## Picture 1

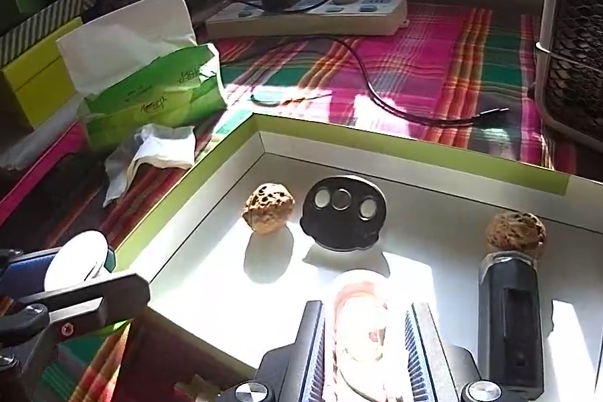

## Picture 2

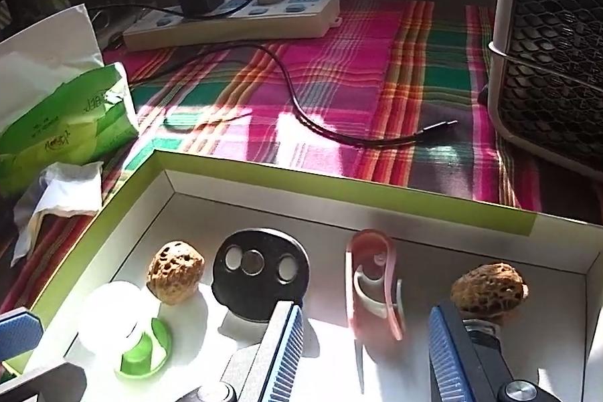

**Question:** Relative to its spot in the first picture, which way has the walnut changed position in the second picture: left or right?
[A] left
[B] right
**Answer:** A

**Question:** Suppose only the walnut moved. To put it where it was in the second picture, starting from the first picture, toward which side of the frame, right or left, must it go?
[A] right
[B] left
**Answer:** B

